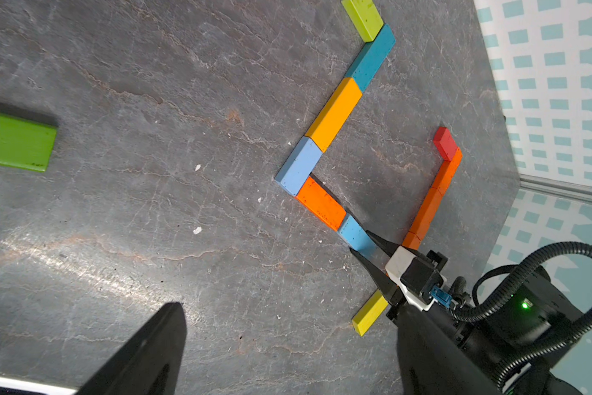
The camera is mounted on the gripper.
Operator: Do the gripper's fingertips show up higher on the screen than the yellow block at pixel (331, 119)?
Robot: no
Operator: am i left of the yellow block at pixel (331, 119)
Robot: yes
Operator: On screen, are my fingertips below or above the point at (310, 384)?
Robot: above
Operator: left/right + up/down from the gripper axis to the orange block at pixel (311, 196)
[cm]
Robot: 2.9 cm to the right / 10.3 cm down
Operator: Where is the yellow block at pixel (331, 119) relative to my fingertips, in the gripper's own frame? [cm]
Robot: 5.2 cm to the right / 2.4 cm down / 26.1 cm forward
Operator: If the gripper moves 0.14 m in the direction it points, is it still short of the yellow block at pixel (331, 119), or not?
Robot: yes
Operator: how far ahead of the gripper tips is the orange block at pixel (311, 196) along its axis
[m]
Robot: 0.224 m
